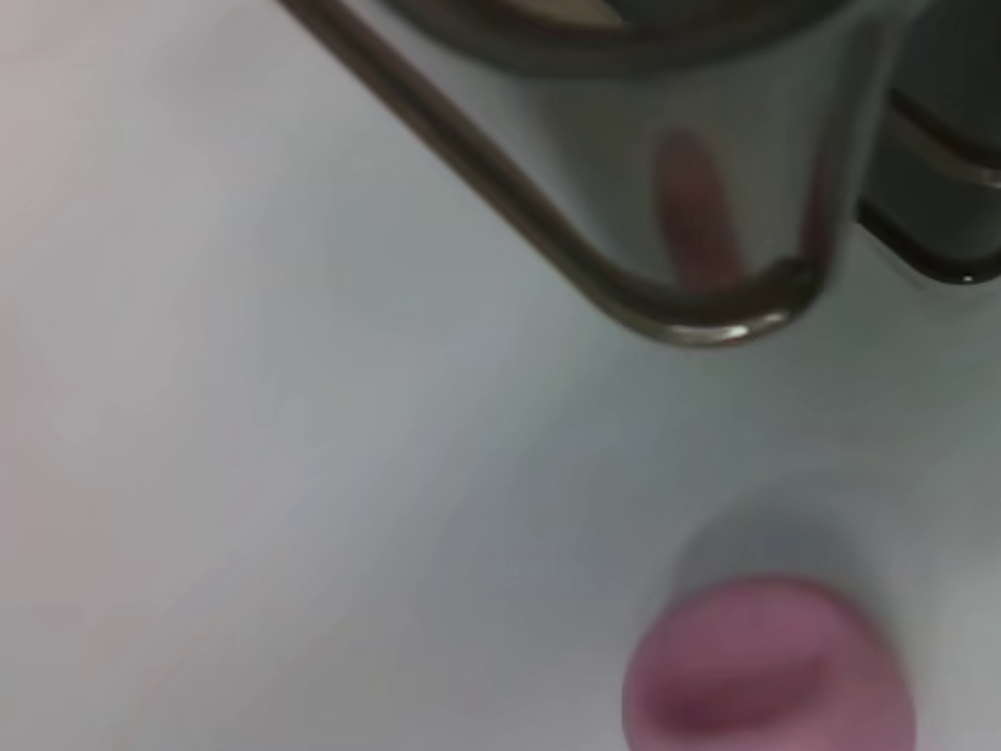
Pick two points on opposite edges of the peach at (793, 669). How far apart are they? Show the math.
Real size ≈ 6.6 cm
Endpoints: (629, 669), (903, 669)
Apparent size = 903 - 629 = 274 px
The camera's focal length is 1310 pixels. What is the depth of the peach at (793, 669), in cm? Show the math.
Depth = focal length · real size / apparent size = 1310 · 6.6 / 274 = 31.6 cm
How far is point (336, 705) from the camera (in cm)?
34.1
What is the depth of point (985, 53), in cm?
19.2
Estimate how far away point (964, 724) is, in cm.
31.7
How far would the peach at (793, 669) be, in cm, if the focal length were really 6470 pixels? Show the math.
Depth = focal length · real size / apparent size = 6470 · 6.6 / 274 = 155.8 cm
